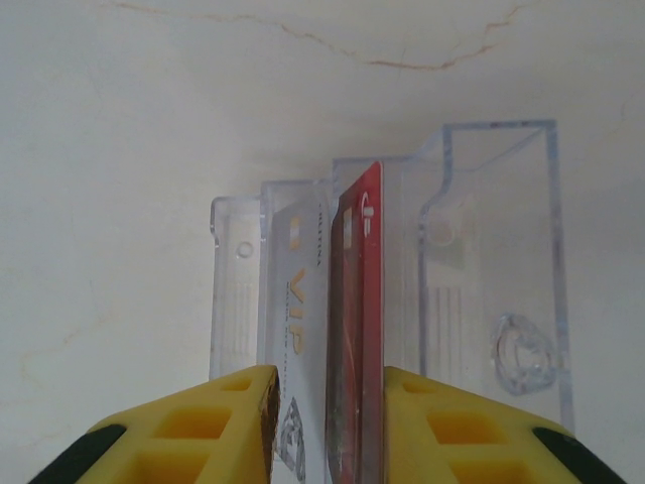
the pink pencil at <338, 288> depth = Can't see any pink pencil.
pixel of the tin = Tin not found.
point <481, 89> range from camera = 0.185 meters.
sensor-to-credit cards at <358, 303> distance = 0.093 meters.
